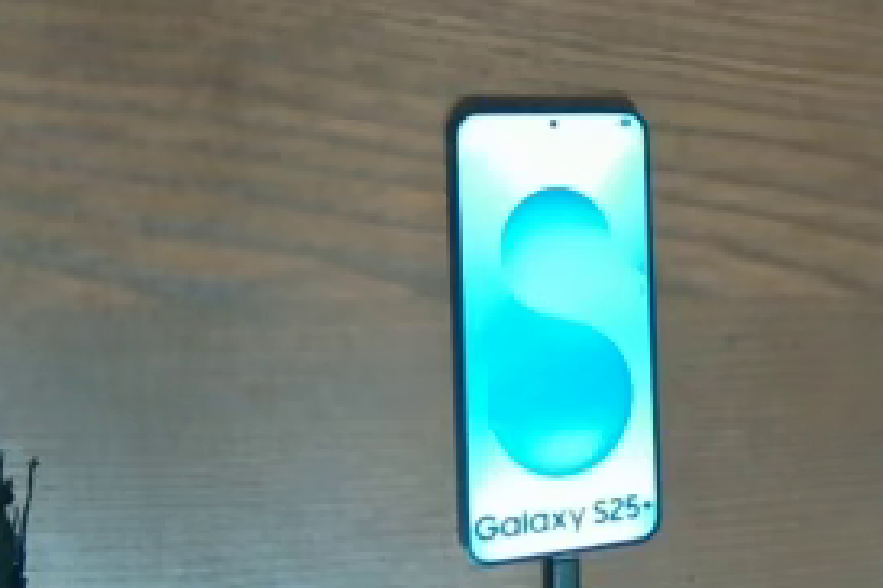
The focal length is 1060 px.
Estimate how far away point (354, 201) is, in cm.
35.6
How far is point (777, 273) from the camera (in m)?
0.415
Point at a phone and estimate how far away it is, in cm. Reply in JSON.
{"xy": [548, 195], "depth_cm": 37.2}
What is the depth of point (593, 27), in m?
0.390
